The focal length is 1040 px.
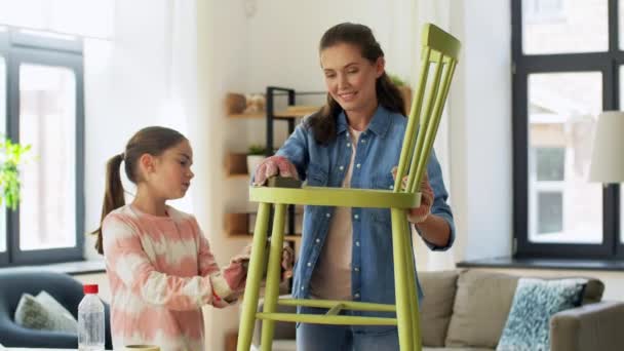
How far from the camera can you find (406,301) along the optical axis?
180 cm

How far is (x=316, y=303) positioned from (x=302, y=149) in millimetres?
374

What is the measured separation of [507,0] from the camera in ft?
21.2

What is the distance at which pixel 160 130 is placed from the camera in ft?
8.36

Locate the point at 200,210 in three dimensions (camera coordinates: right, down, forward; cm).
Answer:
(-64, 20, 594)

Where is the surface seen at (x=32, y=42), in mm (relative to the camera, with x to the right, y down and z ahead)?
(-1570, -746, 5832)

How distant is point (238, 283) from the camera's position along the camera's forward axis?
2174mm

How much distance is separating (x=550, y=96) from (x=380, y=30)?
1.15 meters

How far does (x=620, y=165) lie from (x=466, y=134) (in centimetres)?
121

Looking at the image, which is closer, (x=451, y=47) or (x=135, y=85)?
(x=451, y=47)

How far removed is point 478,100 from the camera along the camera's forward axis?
6238 mm

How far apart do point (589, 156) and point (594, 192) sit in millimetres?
222

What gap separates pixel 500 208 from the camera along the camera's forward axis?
6.40m

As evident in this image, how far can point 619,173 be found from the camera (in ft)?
16.6

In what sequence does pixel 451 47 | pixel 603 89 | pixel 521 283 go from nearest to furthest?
pixel 451 47 < pixel 521 283 < pixel 603 89

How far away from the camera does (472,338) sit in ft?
17.5

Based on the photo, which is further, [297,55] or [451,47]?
[297,55]

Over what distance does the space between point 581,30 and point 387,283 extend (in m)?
4.54

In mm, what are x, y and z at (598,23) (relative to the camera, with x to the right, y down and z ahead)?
(1722, -915, 6234)

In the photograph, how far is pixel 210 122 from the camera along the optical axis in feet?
19.7

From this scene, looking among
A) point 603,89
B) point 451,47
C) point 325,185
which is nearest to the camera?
point 451,47

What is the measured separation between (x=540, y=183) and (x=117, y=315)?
4.49 meters

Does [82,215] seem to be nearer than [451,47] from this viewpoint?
No
